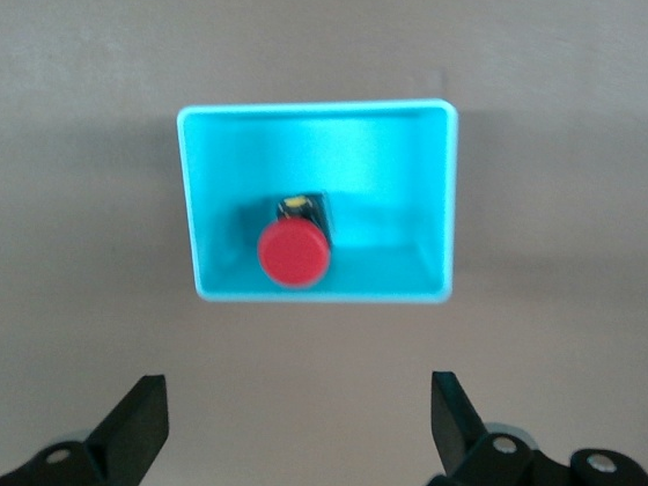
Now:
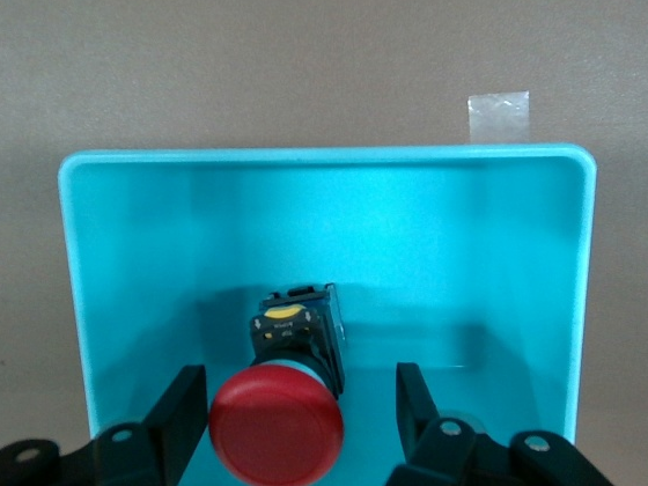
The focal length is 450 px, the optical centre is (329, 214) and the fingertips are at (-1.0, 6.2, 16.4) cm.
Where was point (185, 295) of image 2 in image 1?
[233, 200]
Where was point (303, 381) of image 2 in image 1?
[307, 226]
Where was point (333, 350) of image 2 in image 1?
[325, 223]
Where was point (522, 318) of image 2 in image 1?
[433, 208]
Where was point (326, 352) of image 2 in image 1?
[321, 222]
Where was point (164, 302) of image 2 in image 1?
[223, 200]
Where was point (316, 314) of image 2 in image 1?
[315, 203]
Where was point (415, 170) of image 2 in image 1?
[372, 119]
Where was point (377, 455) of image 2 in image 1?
[351, 281]
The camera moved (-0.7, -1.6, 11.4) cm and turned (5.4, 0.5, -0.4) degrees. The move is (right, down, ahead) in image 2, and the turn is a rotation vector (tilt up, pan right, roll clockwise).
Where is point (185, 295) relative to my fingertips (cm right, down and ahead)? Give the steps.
Same point in image 1: (233, 200)
Lens distortion: small
Without the rotation = (233, 200) rotated by (-5.4, -0.5, 0.4) degrees = (229, 242)
Parallax in y = 242 - 295 = -53 px
Pixels from centre = 242 - 214 = 28 px
Depth = (focal length * move down - pixels from centre * move ahead) / parallax = (450 * (-1.6) - 28 * 11.4) / (-53) = (-720 - 319.2) / (-53) = -1039.2 / (-53) = 19.6 cm
Right of the camera = (x - centre x) * depth / focal length = (185 - 329) * 19.6 / 450 = -6.3 cm
Down from the camera = (y - centre y) * depth / focal length = (295 - 214) * 19.6 / 450 = 3.5 cm
Offset = (right, down, depth) - fingertips = (-6.3, 3.5, 19.6) - (-1.0, 6.2, 16.4) = (-5.3, -2.7, 3.2) cm
Would the fingertips close on that exact spot? no
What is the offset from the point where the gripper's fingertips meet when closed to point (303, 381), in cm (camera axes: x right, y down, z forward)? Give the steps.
Same point in image 1: (307, 226)
Lens distortion: small
Without the rotation = (307, 226) rotated by (-5.4, -0.5, 0.4) degrees = (303, 269)
Parallax in y = 269 - 381 = -112 px
Pixels from centre = 269 - 214 = 55 px
Depth = (focal length * move down - pixels from centre * move ahead) / parallax = (450 * (-1.6) - 55 * 11.4) / (-112) = (-720 - 627) / (-112) = -1347 / (-112) = 12.0 cm
Right of the camera = (x - centre x) * depth / focal length = (303 - 329) * 12.0 / 450 = -0.7 cm
Down from the camera = (y - centre y) * depth / focal length = (381 - 214) * 12.0 / 450 = 4.5 cm
Offset = (right, down, depth) - fingertips = (-0.7, 4.5, 12.0) - (-1.0, 6.2, 16.4) = (0.3, -1.7, -4.4) cm
Would the fingertips close on that exact spot? no
